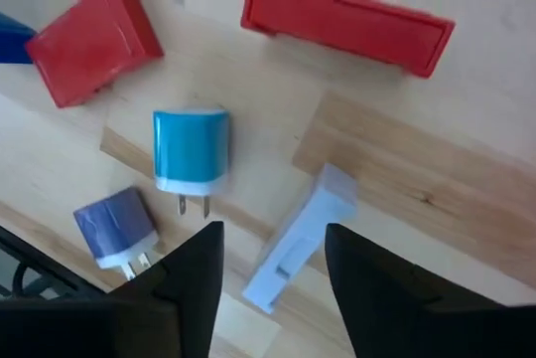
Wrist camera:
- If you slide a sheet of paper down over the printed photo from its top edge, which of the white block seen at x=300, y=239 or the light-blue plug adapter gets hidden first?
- The light-blue plug adapter.
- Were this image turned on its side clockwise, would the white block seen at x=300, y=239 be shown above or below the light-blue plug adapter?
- Below.
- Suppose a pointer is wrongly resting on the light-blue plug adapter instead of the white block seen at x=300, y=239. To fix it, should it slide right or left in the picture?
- Right.
